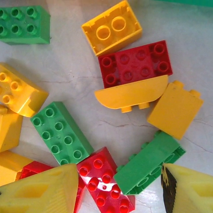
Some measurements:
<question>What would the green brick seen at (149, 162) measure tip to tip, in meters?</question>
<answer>0.063</answer>
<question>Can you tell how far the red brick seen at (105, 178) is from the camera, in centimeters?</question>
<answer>16.4</answer>
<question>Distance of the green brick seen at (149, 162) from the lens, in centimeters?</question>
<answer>14.6</answer>
